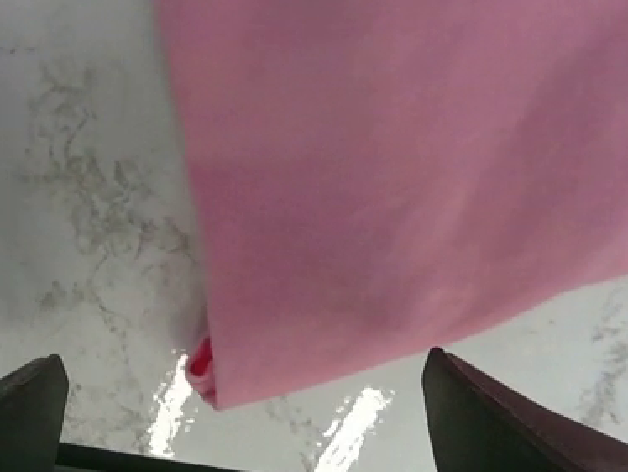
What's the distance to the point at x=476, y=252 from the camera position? ~0.176 m
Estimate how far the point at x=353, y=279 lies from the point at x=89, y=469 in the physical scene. ~0.097 m
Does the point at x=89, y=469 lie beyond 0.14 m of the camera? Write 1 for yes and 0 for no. 1
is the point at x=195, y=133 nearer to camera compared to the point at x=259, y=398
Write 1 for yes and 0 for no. 1
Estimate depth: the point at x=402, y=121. ~0.153 m
